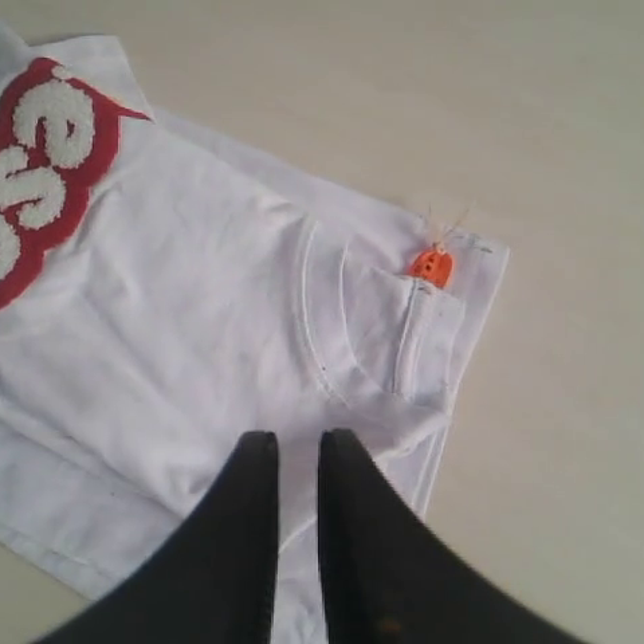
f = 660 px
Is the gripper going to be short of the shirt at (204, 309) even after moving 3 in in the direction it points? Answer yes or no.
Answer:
Yes
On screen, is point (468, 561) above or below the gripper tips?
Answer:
Below
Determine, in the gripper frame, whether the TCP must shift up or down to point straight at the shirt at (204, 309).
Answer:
Down
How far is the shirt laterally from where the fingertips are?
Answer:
1.7 in left
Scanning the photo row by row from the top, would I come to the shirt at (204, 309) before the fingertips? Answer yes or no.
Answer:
Yes
